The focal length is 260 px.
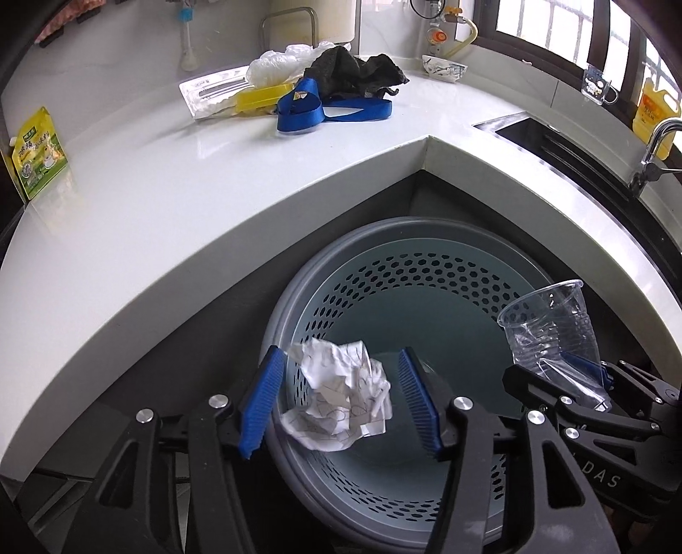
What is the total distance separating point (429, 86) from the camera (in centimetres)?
36.6

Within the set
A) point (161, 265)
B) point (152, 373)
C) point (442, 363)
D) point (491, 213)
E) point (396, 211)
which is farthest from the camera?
point (442, 363)

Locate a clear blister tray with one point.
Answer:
[209, 92]

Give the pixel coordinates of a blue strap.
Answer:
[328,107]

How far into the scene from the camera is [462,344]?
30.9 centimetres

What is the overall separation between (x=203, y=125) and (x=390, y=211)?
0.223 metres

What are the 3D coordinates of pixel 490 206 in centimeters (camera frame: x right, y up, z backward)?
(12.9, 6.9, -19.2)

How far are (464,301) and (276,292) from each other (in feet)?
0.680

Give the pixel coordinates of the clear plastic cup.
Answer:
[550,324]

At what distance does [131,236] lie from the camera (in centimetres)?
11.2

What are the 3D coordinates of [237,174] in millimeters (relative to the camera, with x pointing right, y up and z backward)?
(-65, 69, -143)

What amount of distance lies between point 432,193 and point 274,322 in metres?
0.195

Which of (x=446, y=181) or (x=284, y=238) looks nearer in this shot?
(x=284, y=238)

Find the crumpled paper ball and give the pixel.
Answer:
[341, 401]

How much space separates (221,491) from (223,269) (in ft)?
0.349

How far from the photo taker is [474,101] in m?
0.338

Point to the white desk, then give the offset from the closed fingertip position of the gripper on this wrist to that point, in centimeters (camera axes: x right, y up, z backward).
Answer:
(128,222), offset (-13.3, 7.5, 1.1)

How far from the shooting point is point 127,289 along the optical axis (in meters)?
0.092

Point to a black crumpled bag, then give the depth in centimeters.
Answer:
[354,70], 20.4 centimeters

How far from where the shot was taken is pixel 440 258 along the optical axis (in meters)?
0.243

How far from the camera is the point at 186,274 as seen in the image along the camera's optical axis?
108 millimetres

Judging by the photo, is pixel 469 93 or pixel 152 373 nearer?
pixel 152 373

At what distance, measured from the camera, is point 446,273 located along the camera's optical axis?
0.843ft
